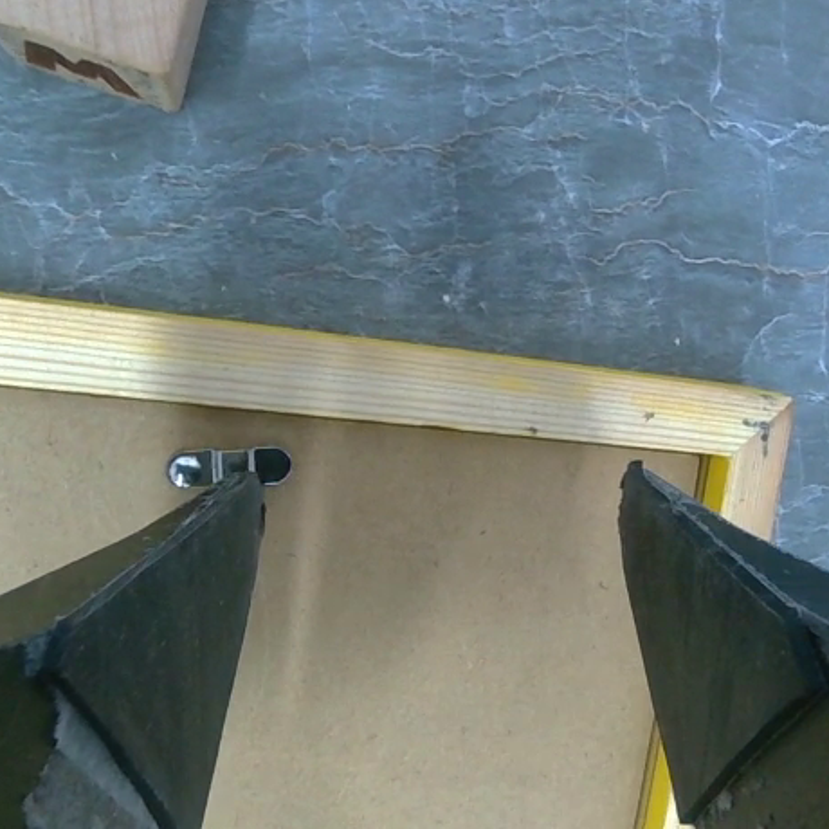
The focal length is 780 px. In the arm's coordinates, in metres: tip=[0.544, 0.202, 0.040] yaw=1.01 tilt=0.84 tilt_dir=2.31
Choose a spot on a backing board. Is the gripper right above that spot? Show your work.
Backing board: at (442, 707)
Where the gripper would land: (408, 466)
Gap right in the image ≈ 0.008 m
Gap up in the image ≈ -0.059 m
Image right, in the arm's axes = (cos(yaw), sin(yaw)) = (cos(1.01), sin(1.01)) = (0.532, 0.847)
Image up, in the arm's axes = (-sin(yaw), cos(yaw)) = (-0.847, 0.532)
Move = gap right × image right + gap up × image up = 0.008 × (0.532, 0.847) + (-0.059) × (-0.847, 0.532) = (0.054, -0.025) m
Goal = tip + move = (0.544, 0.202) + (0.054, -0.025) = (0.598, 0.177) m
Distance to move = √(0.054² + (-0.025)²) = 0.060 m
Lined up (within 0.02 m)? 0.060 ≥ 0.02, so no
